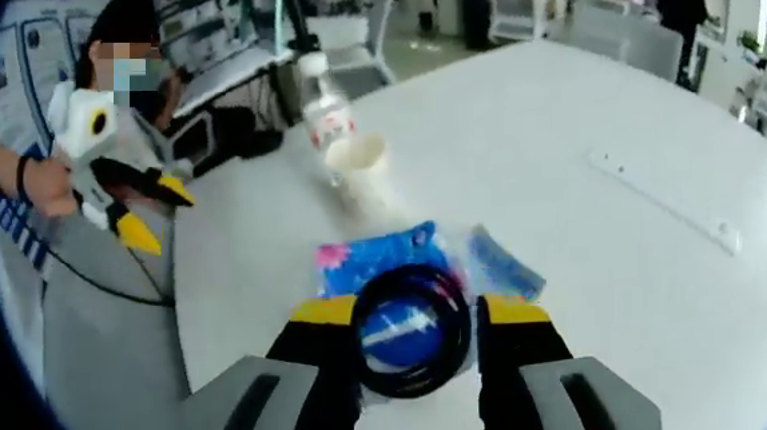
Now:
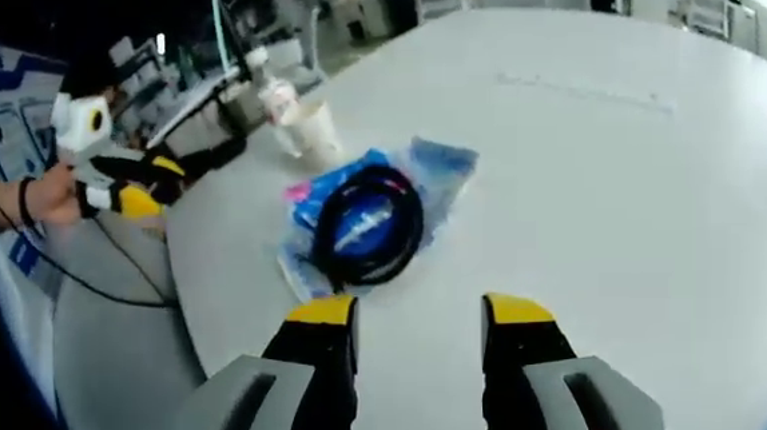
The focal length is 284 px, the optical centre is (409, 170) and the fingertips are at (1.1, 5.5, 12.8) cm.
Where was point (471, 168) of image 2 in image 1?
[535, 294]
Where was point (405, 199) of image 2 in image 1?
[453, 316]
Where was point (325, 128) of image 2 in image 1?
[375, 185]
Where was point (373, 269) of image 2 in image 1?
[404, 382]
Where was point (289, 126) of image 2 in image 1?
[333, 169]
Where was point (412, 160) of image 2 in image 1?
[470, 254]
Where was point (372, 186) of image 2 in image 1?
[417, 287]
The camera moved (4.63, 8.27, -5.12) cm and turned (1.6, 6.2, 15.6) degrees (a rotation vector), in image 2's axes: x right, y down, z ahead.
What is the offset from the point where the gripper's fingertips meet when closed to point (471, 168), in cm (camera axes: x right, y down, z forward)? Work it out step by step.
In image 1: (535, 294)
Lens distortion: too large to triangulate
Estimated depth ≈ 26.0 cm
Right of the camera = (x − centre x) × depth / focal length = (471 − 409) × 26.0 / 284 = 5.7 cm
Down from the camera = (y − centre y) × depth / focal length = (168 − 170) × 26.0 / 284 = -0.2 cm
Offset = (right, down, depth) − fingertips = (5.7, -0.2, 26.0) − (1.1, 5.5, 12.8) = (4.6, -5.7, 13.2) cm
If I closed now, would that point be between the fingertips? no
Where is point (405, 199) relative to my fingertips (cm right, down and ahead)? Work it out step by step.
In image 1: (453, 316)
Lens distortion: too large to triangulate
Estimated depth ≈ 24.3 cm
Right of the camera = (x − centre x) × depth / focal length = (405 − 409) × 24.3 / 284 = -0.3 cm
Down from the camera = (y − centre y) × depth / focal length = (199 − 170) × 24.3 / 284 = 2.5 cm
Offset = (right, down, depth) − fingertips = (-0.3, 2.5, 24.3) − (1.1, 5.5, 12.8) = (-1.4, -3.0, 11.5) cm
If I closed now, would that point be between the fingertips? no
